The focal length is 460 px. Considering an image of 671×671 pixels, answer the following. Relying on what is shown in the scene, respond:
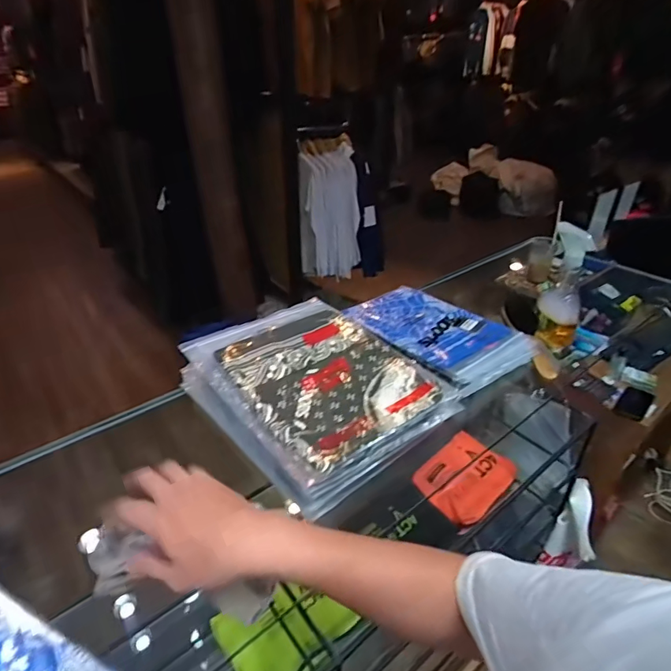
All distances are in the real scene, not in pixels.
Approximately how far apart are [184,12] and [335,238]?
1.355m

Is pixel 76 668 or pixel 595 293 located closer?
pixel 76 668

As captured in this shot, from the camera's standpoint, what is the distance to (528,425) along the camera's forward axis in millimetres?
1434

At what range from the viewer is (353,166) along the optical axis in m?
2.663

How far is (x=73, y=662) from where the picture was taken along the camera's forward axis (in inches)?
15.44

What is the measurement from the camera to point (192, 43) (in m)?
2.006

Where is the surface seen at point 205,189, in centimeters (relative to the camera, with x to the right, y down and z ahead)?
(-67.1, -75.8, 235.6)

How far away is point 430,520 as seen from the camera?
1200 mm

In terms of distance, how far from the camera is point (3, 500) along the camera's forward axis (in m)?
1.849

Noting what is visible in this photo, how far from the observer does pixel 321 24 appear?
2.113 m

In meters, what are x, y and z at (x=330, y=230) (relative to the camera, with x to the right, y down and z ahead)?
(-0.034, -0.647, 2.810)

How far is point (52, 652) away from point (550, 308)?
85.2 centimetres

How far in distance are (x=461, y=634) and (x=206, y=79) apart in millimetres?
2338

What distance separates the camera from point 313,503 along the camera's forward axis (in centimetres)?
53.4

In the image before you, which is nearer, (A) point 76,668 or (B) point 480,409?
(A) point 76,668

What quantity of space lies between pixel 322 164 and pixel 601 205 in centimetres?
151.3

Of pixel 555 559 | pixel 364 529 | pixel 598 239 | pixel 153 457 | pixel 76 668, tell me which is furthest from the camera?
pixel 153 457

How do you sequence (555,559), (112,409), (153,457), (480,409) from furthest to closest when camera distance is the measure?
(112,409) > (153,457) > (480,409) > (555,559)

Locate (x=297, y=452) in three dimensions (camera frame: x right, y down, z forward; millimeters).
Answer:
(-47, 142, 554)

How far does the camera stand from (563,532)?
1.237m

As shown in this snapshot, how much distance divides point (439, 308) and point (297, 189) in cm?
195.7

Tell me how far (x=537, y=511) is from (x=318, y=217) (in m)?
1.993

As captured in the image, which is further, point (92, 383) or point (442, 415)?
point (92, 383)
